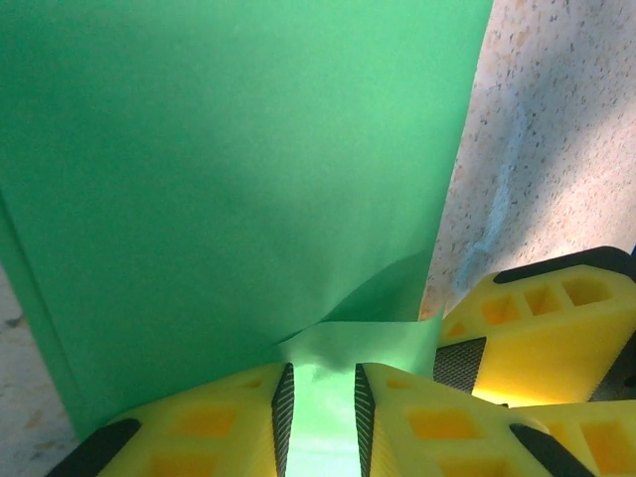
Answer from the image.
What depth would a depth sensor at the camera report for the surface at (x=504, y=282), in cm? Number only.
12.3

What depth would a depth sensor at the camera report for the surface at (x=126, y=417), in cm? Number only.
6.3

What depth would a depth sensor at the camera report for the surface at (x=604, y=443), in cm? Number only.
8.4

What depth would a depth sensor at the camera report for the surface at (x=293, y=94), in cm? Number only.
6.6

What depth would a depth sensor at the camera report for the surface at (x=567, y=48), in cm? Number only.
13.1

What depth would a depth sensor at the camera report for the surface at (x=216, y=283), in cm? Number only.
7.0

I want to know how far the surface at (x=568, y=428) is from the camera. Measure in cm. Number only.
8.4

